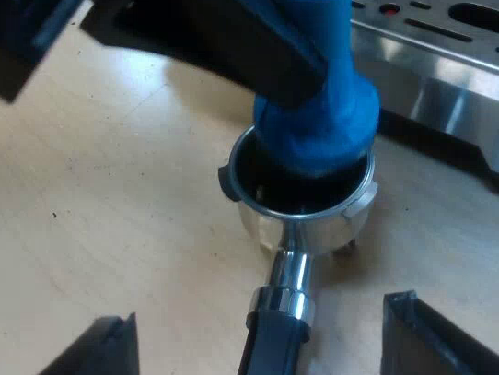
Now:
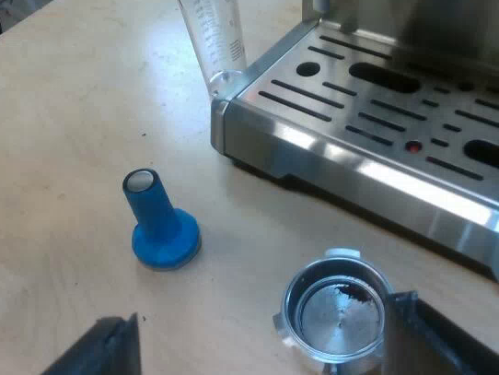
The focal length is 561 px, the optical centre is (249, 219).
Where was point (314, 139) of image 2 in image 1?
hidden
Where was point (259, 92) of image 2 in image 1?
out of view
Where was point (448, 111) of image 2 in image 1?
out of view
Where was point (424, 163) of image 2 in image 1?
[402, 25]
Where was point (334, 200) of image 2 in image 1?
hidden
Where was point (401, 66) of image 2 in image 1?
out of view
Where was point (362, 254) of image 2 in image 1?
hidden
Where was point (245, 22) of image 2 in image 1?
out of view
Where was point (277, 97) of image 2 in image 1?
out of view
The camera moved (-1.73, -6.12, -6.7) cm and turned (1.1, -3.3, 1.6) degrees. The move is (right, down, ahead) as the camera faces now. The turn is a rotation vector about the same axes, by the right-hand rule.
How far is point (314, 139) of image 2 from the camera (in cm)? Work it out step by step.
Same point in image 1: hidden, so can't triangulate
Depth by eye ≈ 39.0 cm
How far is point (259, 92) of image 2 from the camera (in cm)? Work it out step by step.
Same point in image 1: out of view, so can't triangulate
Depth by eye ≈ 43.2 cm
